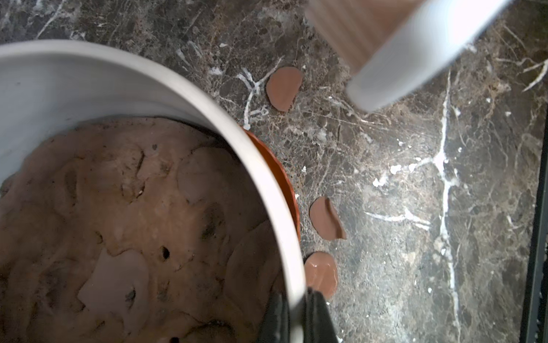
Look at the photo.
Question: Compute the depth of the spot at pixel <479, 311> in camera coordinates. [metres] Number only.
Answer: 0.243

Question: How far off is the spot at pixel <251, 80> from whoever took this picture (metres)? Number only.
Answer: 0.281

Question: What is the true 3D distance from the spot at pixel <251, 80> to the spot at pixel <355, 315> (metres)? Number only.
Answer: 0.259

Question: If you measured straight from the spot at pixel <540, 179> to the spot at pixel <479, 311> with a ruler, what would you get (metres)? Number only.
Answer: 0.154

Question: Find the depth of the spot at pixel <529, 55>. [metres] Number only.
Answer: 0.263

